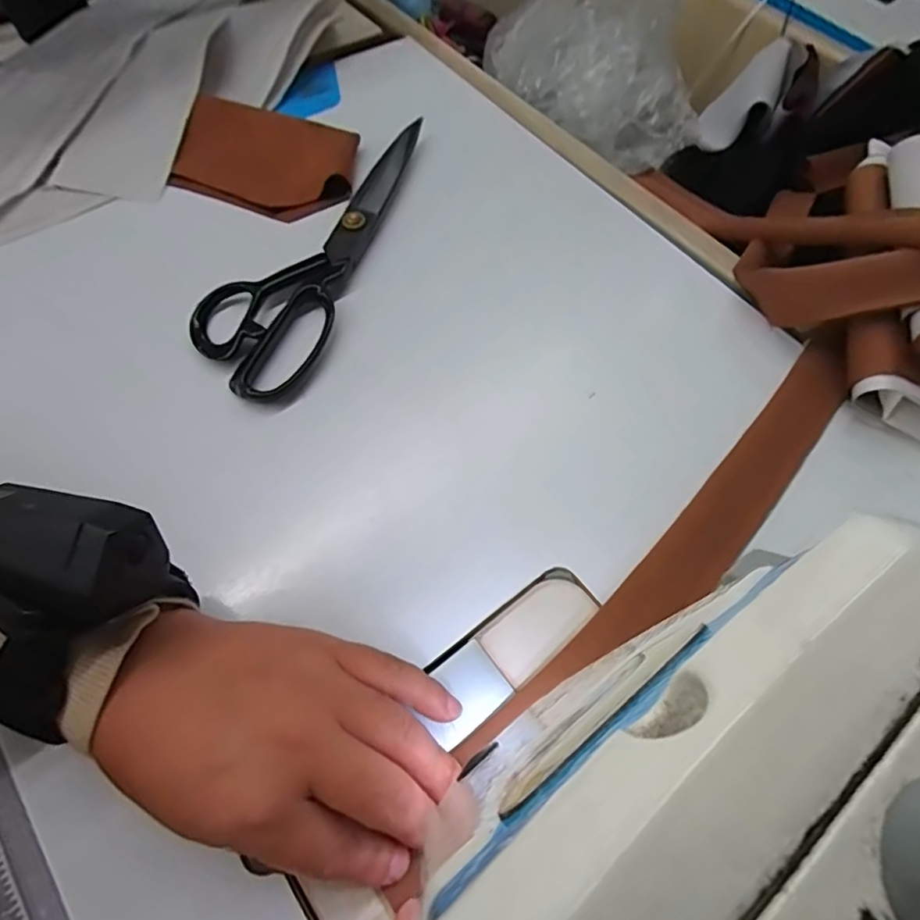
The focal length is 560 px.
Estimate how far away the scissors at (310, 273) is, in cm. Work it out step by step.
Edges: (189, 334), (417, 142)
Physical size parallel to the image plane ~ 20.3 cm
Size in pixels = sqrt((417 - 189)**2 + (334 - 142)**2) = 298 px
Distance = focal length * physical size / size in pixels = 560 * 20.3 / 298 = 38.1 cm
